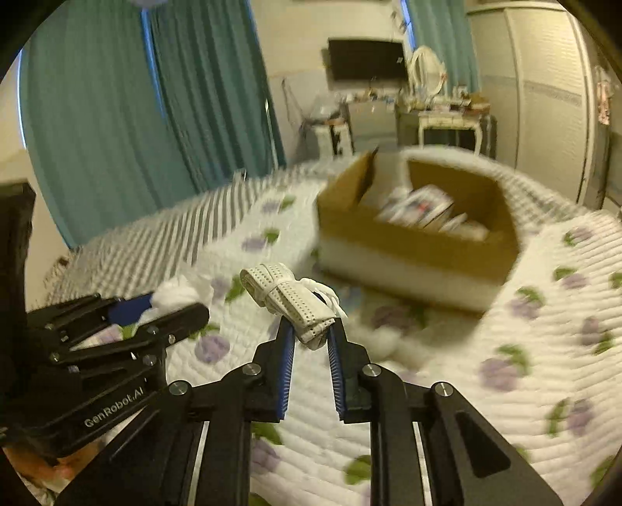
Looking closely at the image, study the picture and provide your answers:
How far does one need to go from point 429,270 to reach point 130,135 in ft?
5.487

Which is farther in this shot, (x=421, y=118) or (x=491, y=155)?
(x=491, y=155)

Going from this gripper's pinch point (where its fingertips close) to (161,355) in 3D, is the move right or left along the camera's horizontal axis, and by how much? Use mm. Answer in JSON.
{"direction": "left", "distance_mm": 70}

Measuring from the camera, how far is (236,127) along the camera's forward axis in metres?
1.789

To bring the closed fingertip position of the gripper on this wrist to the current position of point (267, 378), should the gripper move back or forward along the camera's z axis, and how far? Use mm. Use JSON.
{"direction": "back", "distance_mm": 53}

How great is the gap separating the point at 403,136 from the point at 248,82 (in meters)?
1.428

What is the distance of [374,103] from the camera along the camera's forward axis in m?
1.495

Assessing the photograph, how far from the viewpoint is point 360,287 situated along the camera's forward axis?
0.259 meters

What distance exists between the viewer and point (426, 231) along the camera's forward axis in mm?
186

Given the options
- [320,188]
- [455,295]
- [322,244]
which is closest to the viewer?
[455,295]

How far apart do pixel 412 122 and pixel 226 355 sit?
2111 millimetres

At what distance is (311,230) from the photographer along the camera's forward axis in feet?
1.240

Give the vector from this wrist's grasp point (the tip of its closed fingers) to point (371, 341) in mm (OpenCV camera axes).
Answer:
(54, 37, 75)

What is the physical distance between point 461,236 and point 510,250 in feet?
0.166

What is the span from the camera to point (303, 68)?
1544 mm

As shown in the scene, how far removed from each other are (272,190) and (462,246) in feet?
1.362

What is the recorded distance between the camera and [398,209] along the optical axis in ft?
0.771

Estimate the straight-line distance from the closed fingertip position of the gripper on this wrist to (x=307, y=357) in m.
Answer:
0.118

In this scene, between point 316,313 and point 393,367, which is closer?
point 316,313

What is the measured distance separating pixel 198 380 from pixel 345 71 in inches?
87.74

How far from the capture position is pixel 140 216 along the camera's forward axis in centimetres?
114.6

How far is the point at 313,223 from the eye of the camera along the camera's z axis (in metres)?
0.389

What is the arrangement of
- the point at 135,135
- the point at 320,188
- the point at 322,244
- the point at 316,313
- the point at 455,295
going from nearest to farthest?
the point at 316,313, the point at 455,295, the point at 322,244, the point at 320,188, the point at 135,135

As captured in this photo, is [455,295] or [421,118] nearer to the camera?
[455,295]

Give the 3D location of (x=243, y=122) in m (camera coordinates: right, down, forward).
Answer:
(-0.586, -1.222, 1.802)

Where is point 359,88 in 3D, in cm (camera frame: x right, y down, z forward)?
(43.6, -151.6, 167.6)

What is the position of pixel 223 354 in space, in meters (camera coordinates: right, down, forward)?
(-0.099, 0.107, 0.248)
